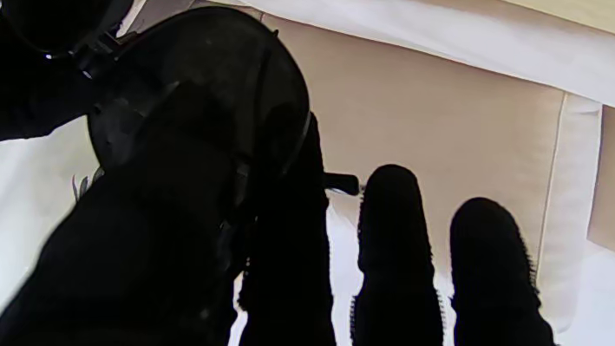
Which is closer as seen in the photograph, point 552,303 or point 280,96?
point 280,96

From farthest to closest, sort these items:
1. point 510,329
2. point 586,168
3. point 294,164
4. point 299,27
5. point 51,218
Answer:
point 51,218 > point 299,27 > point 586,168 > point 294,164 > point 510,329

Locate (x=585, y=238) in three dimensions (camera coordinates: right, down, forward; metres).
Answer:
(0.240, 0.056, 0.417)

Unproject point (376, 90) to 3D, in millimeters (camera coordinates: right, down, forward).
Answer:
(78, -96, 542)

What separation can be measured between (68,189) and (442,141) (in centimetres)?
59.9

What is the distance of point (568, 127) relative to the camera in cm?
43.2

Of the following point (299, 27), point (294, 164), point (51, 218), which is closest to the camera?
point (294, 164)

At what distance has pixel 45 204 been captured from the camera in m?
0.785

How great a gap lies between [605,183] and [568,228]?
0.051 metres

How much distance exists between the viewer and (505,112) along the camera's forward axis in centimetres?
46.5

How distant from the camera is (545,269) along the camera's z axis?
42.5 cm

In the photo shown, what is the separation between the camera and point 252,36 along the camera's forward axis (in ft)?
0.431

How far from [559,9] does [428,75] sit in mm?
139

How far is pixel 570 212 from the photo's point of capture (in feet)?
1.371

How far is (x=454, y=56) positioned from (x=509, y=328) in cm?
44.5

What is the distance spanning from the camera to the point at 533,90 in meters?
0.457

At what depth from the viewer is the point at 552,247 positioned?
0.422m

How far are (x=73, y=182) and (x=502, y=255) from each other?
2.536 feet

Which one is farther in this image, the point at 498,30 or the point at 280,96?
the point at 498,30

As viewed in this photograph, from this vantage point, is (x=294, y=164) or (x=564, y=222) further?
(x=564, y=222)

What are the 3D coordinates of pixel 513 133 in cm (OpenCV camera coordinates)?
(19.7, -3.9, 45.6)

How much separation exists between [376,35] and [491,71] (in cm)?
14.1

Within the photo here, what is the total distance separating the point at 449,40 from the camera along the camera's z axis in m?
0.502
